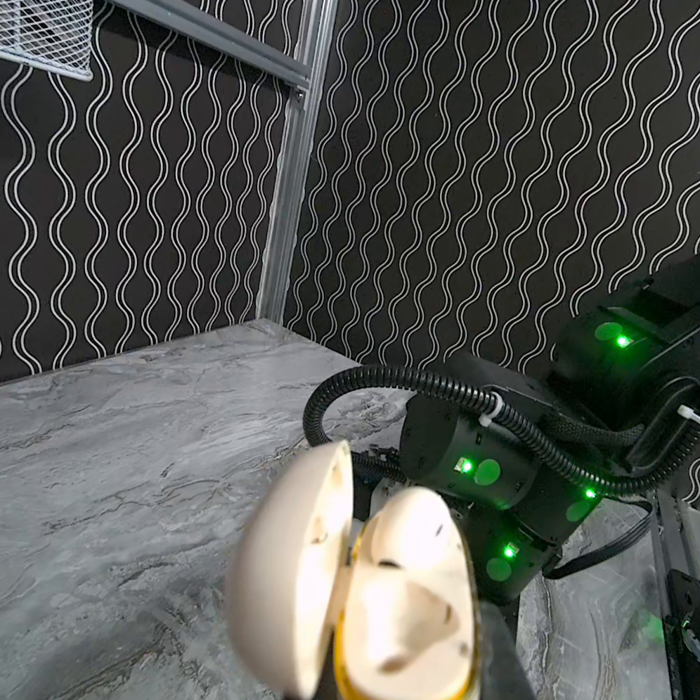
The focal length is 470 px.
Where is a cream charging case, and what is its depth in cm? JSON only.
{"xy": [395, 646], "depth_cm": 6.6}
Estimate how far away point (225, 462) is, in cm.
50.1
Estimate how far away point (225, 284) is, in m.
0.814
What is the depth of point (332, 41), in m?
0.790
